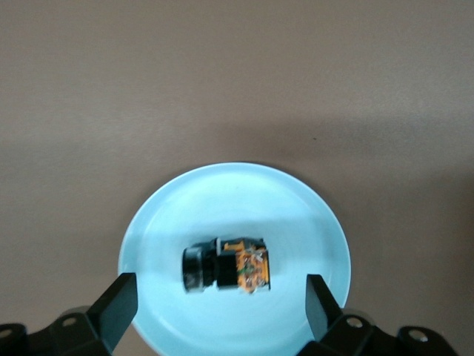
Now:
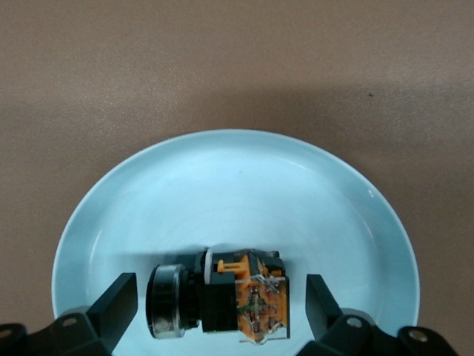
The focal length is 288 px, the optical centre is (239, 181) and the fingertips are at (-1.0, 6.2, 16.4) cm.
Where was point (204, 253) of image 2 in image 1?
[215, 239]
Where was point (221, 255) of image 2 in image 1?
[226, 241]
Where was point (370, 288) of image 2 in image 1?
[322, 260]
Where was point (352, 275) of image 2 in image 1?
[310, 252]
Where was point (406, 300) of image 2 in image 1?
[343, 267]
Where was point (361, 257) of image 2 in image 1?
[315, 240]
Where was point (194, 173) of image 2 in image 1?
[208, 189]
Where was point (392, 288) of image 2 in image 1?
[336, 261]
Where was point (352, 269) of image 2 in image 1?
[310, 248]
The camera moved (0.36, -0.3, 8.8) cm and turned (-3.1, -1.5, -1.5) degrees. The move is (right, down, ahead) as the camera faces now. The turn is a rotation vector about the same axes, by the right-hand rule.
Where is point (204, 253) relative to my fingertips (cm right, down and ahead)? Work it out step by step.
In image 1: (215, 239)
Lens distortion: small
With the camera's turn undone = (215, 239) rotated by (3.1, 1.5, 1.5) degrees = (221, 222)
Shift in y = 222 − 253 = -31 px
Pixels from centre = 222 − 181 = 41 px
Depth = (focal length × move down − pixels from centre × move ahead) / shift = (288 × (-0.3) − 41 × 8.8) / (-31) = (-86.4 − 360.8) / (-31) = -447.2 / (-31) = 14.4 cm
Right of the camera = (x − centre x) × depth / focal length = (204 − 239) × 14.4 / 288 = -1.8 cm
Down from the camera = (y − centre y) × depth / focal length = (253 − 181) × 14.4 / 288 = 3.6 cm
From the fingertips = (right, down, depth) − fingertips = (-1.8, 3.6, 14.4) − (-1.0, 6.2, 16.4) = (-0.8, -2.6, -2.0) cm
Is that point where the fingertips would close? no
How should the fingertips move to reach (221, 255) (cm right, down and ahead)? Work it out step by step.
In image 1: (226, 241)
Lens distortion: small
With the camera's turn undone = (226, 241) rotated by (3.1, 1.5, 1.5) degrees = (232, 225)
Shift in y = 225 − 255 = -30 px
Pixels from centre = 225 − 181 = 44 px
Depth = (focal length × move down − pixels from centre × move ahead) / shift = (288 × (-0.3) − 44 × 8.8) / (-30) = (-86.4 − 387.2) / (-30) = -473.6 / (-30) = 15.8 cm
Right of the camera = (x − centre x) × depth / focal length = (221 − 239) × 15.8 / 288 = -1.0 cm
Down from the camera = (y − centre y) × depth / focal length = (255 − 181) × 15.8 / 288 = 4.1 cm
From the fingertips = (right, down, depth) − fingertips = (-1.0, 4.1, 15.8) − (-1.0, 6.2, 16.4) = (0.0, -2.1, -0.6) cm
Is that point where the fingertips would close? no
